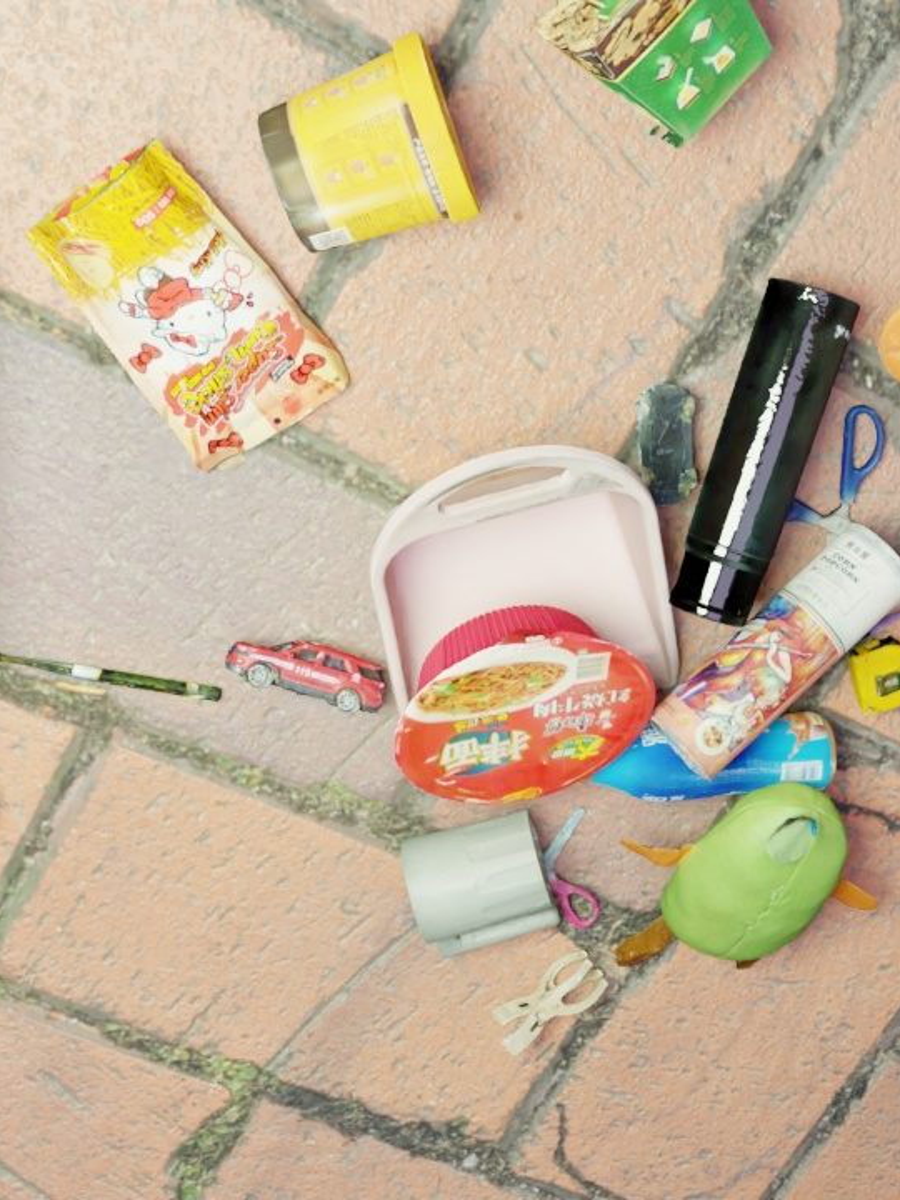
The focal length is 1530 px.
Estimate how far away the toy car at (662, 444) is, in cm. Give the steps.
Opposite edges: (664, 382), (668, 506)
Real size ≈ 9.0 cm
Apparent size = √((668 − 664)² + (506 − 382)²) = 124 px
Distance = focal length × real size ÷ apparent size = 1530 × 9.0 ÷ 124 = 111.0 cm
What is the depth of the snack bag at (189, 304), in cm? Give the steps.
Opposite edges: (94, 180), (286, 429)
Real size ≈ 21.0 cm
Apparent size = √((286 − 94)² + (429 − 180)²) = 314 px
Distance = focal length × real size ÷ apparent size = 1530 × 21.0 ÷ 314 = 102.3 cm
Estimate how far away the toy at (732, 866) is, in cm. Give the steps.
Opposite edges: (616, 946), (848, 855)
Real size ≈ 20.0 cm
Apparent size = √((848 − 616)² + (946 − 855)²) = 249 px
Distance = focal length × real size ÷ apparent size = 1530 × 20.0 ÷ 249 = 122.9 cm
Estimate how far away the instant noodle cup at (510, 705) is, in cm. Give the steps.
Opposite edges: (406, 704), (656, 704)
Real size ≈ 18.1 cm
Apparent size = 656 − 406 = 250 px
Distance = focal length × real size ÷ apparent size = 1530 × 18.1 ÷ 250 = 110.8 cm
